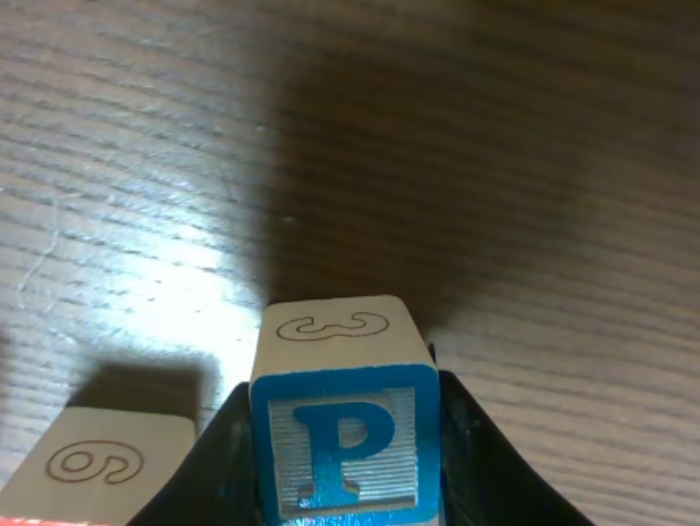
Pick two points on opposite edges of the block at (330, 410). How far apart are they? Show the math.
Physical size ≈ 2.8 cm
Edges: (252, 410), (437, 410)
Size in pixels = 437 - 252 = 185 px
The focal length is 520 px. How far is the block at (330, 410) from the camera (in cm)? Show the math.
Distance = focal length * physical size / size in pixels = 520 * 2.8 / 185 = 7.9 cm
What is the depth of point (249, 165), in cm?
9.8
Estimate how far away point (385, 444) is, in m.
0.08
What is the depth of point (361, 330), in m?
0.09
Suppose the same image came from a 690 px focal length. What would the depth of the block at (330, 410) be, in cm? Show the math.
Distance = focal length * physical size / size in pixels = 690 * 2.8 / 185 = 10.4 cm
